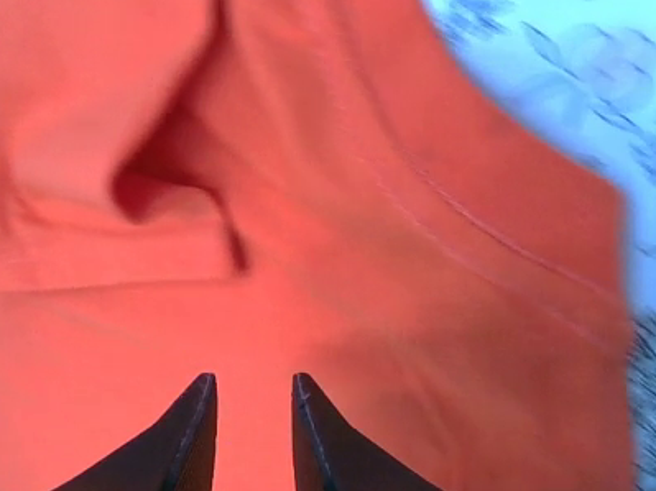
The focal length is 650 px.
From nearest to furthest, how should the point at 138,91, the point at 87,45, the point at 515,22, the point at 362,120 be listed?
the point at 515,22
the point at 362,120
the point at 138,91
the point at 87,45

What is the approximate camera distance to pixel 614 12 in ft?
0.438

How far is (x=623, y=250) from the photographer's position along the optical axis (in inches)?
5.50

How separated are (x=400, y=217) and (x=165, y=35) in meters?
0.084

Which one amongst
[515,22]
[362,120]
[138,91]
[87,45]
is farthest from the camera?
[87,45]

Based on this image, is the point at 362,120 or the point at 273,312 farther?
the point at 273,312

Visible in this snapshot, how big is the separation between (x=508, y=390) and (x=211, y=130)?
0.355 feet

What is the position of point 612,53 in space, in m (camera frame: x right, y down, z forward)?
(0.055, -0.037, 0.135)

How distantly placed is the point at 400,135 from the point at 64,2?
127 millimetres

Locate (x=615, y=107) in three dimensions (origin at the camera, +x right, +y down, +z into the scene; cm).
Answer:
(5.6, -2.7, 13.6)

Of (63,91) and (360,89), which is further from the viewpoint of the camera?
(63,91)

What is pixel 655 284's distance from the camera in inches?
5.42

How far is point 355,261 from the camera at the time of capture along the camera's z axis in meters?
0.174

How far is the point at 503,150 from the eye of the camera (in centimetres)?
14.8

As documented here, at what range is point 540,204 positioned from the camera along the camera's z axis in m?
0.146

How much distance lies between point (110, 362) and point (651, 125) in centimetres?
19.7

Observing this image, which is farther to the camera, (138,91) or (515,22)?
(138,91)

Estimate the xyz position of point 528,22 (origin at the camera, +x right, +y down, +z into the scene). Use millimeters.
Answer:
(41, -46, 142)

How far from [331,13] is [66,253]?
0.138 m

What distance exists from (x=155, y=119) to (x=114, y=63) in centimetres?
3.7

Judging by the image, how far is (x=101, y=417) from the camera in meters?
0.257

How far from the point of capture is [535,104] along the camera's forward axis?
144 mm

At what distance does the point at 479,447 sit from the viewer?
0.165m
